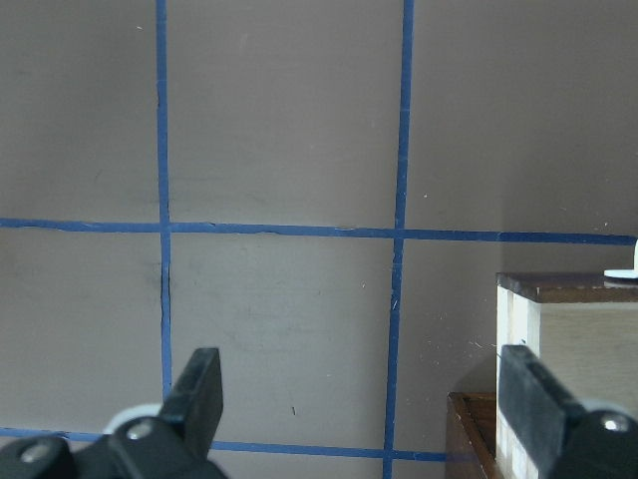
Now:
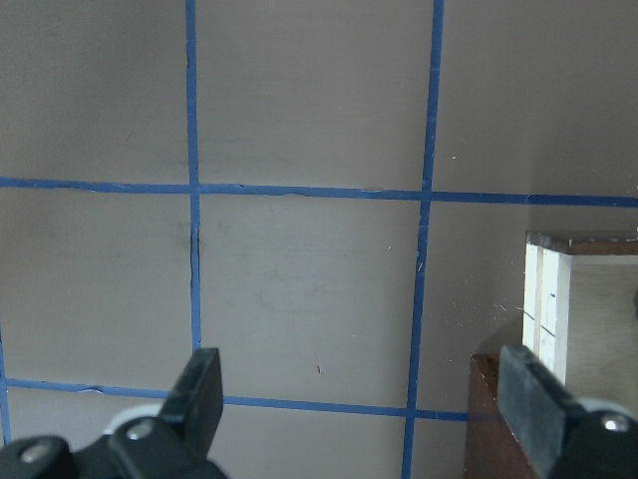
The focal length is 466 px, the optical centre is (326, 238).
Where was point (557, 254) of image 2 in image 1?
[526, 301]
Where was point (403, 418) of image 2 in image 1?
[380, 460]
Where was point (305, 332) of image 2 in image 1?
[279, 373]
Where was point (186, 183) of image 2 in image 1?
[157, 221]
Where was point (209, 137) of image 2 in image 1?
[181, 175]
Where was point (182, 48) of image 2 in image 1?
[153, 87]
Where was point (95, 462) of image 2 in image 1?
on the gripper
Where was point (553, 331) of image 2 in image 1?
hidden
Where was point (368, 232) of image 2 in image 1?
[342, 270]
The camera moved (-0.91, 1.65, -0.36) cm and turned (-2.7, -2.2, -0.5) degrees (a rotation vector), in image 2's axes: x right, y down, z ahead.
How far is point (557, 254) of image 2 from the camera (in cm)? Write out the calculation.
In image 1: (526, 301)
Lens distortion: small
Without the rotation = (526, 301) rotated by (2.7, 2.2, 0.5) degrees = (546, 281)
Disparity in y = 281 - 254 = 27 px
Pixels from centre = 281 - 238 = 43 px
Depth = (focal length * move down - pixels from centre * move ahead) / disparity = (466 * 1.65 - 43 * (-0.36)) / 27 = (768.9 - (-15.48)) / 27 = 784.38 / 27 = 29.1 cm
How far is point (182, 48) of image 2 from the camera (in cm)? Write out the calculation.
In image 1: (153, 87)
Lens distortion: small
Without the rotation = (153, 87) rotated by (2.7, 2.2, 0.5) degrees = (172, 63)
Disparity in y = 63 - 48 = 15 px
Pixels from centre = 63 - 238 = -175 px
Depth = (focal length * move down - pixels from centre * move ahead) / disparity = (466 * 1.65 - (-175) * (-0.36)) / 15 = (768.9 - 63) / 15 = 705.9 / 15 = 47.1 cm
